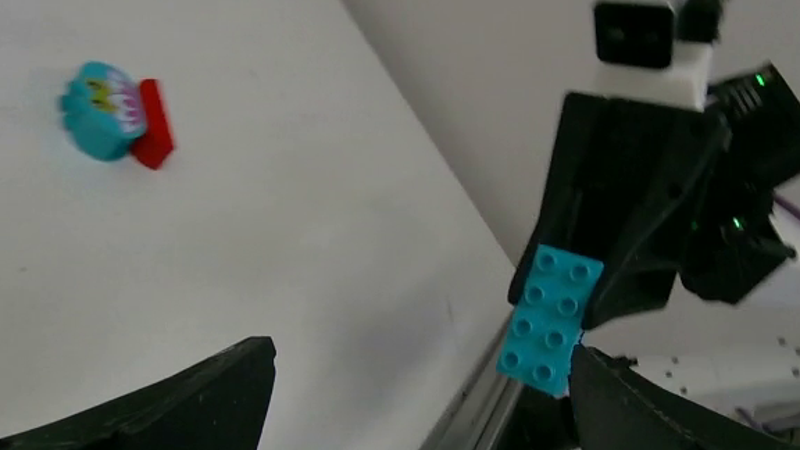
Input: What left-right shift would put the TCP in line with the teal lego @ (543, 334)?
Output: right by 0.053 m
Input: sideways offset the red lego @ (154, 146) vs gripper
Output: left by 0.207 m
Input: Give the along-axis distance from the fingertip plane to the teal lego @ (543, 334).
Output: roughly 0.064 m
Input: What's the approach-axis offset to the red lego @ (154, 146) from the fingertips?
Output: roughly 0.255 m
